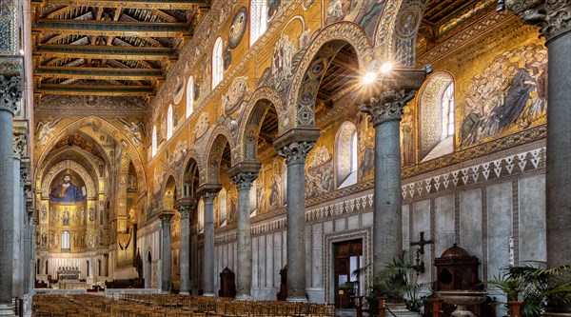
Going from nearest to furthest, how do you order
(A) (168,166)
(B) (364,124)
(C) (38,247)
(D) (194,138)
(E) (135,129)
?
(B) (364,124) < (D) (194,138) < (A) (168,166) < (E) (135,129) < (C) (38,247)

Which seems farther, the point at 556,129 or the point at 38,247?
the point at 38,247

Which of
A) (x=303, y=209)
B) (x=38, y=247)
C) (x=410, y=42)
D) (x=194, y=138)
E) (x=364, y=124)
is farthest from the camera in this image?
(x=38, y=247)

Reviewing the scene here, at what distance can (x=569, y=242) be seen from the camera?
849 cm

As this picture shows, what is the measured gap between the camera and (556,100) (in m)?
8.93

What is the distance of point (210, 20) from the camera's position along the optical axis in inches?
1245

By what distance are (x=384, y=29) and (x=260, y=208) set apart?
20038 mm

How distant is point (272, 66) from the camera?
22016 millimetres

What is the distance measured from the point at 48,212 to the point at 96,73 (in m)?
31.8

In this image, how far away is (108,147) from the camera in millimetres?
54406

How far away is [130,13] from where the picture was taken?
3656 centimetres

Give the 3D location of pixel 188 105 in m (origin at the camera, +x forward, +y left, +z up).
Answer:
(35.66, 4.77, 2.63)

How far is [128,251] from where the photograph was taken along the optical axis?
56031 mm

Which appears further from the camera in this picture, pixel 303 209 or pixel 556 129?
pixel 303 209

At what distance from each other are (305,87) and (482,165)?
201 inches

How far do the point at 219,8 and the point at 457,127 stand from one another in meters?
14.8

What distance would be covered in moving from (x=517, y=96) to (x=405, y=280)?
5.56 meters

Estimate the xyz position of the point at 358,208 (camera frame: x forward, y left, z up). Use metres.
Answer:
(23.62, -2.38, -1.65)

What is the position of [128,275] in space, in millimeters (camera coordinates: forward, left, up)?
(54344, 11782, -8809)

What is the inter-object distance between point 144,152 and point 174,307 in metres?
23.8

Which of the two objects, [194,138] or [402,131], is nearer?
[402,131]

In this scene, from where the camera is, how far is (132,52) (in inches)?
1554

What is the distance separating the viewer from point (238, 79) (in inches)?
1022
